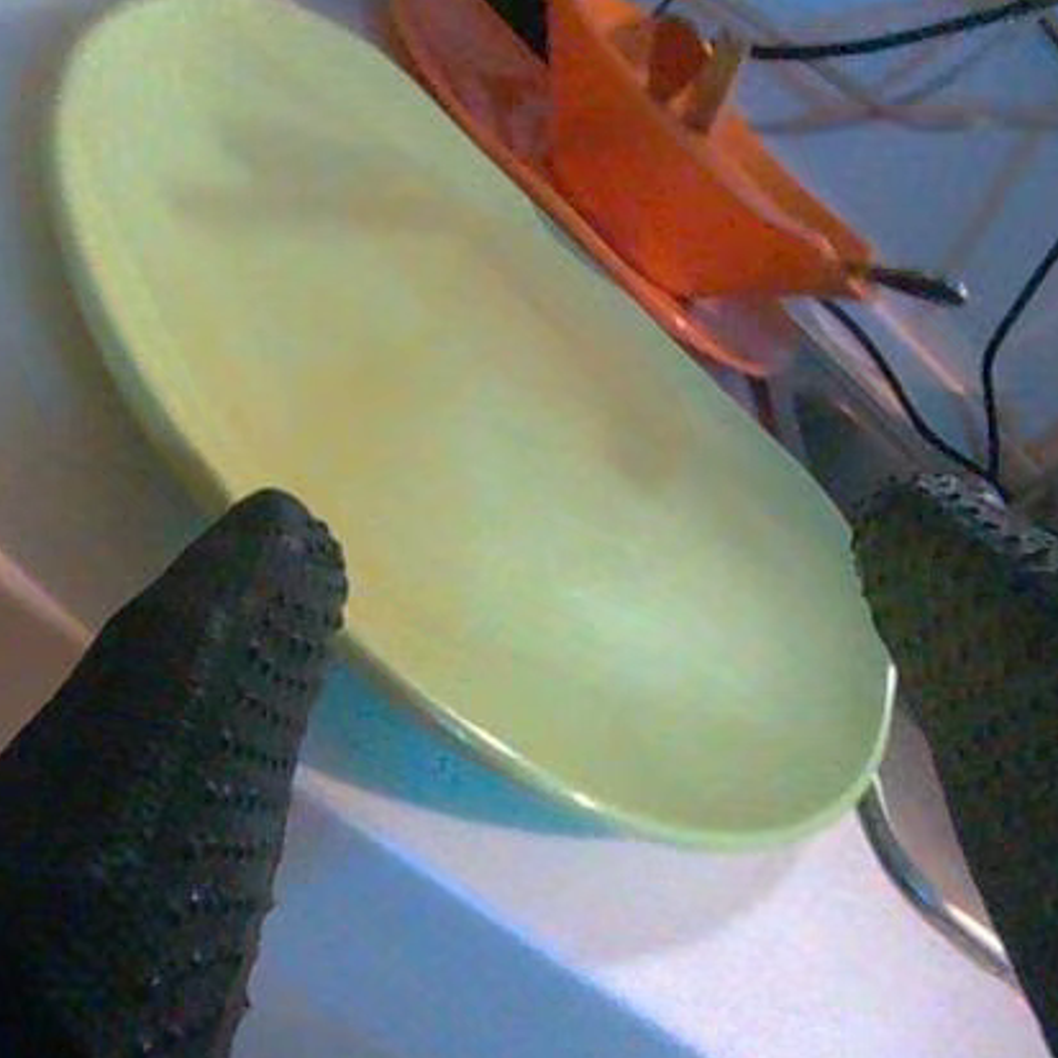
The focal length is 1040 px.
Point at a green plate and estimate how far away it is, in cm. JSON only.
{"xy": [464, 426], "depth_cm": 22.8}
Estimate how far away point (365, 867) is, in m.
0.146
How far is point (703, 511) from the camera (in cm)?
27.8
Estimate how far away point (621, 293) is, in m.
0.347
